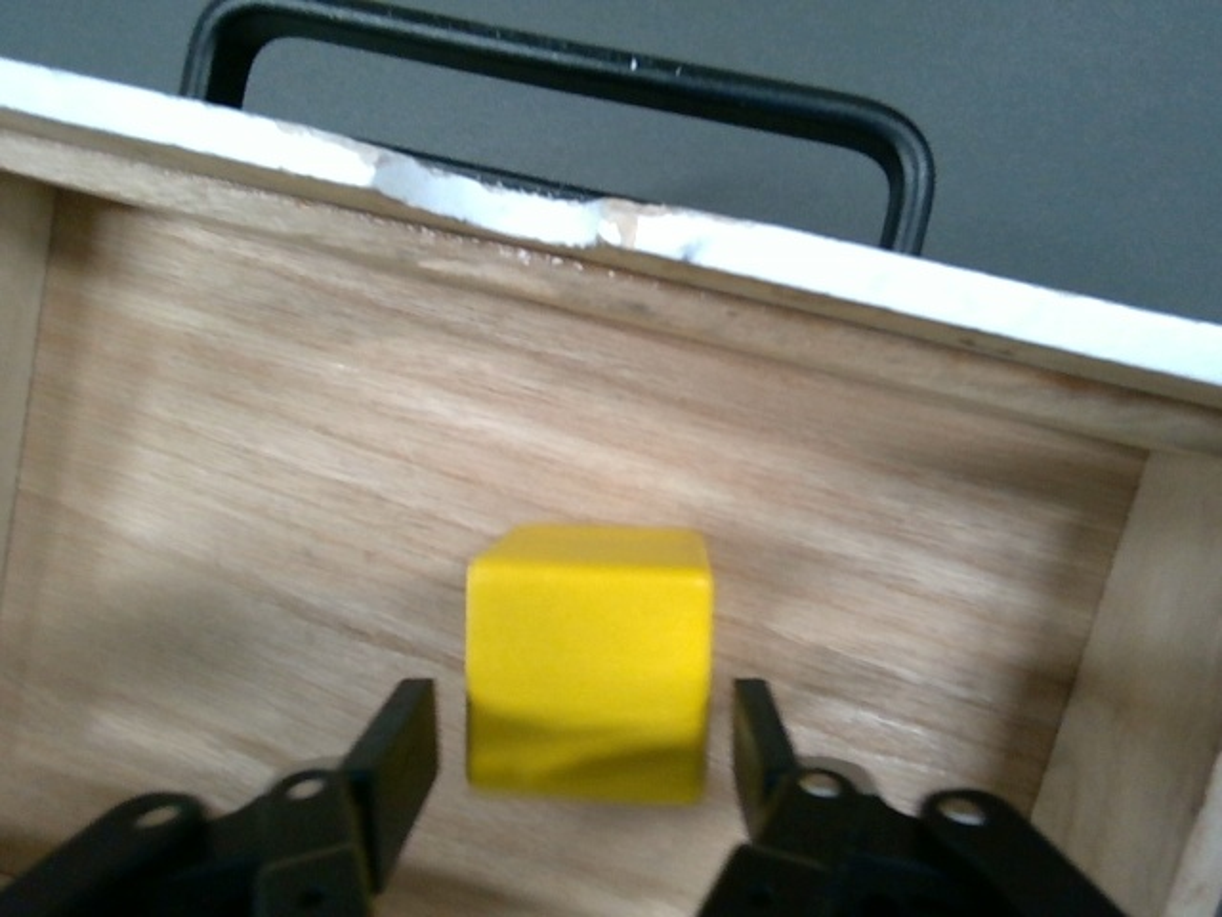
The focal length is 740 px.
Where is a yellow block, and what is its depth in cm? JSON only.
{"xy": [589, 660], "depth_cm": 14.2}
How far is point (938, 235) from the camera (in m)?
0.279
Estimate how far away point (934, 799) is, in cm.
10.8
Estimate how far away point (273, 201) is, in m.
0.152
